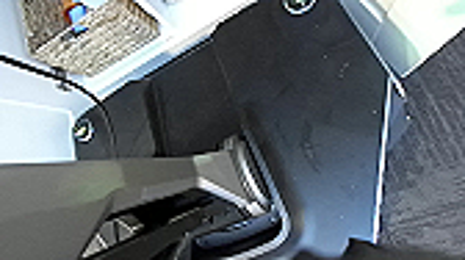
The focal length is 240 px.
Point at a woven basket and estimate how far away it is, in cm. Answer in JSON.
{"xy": [123, 26], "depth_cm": 66.2}
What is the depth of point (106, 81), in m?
0.83
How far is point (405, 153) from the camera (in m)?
0.58
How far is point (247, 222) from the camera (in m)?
0.42
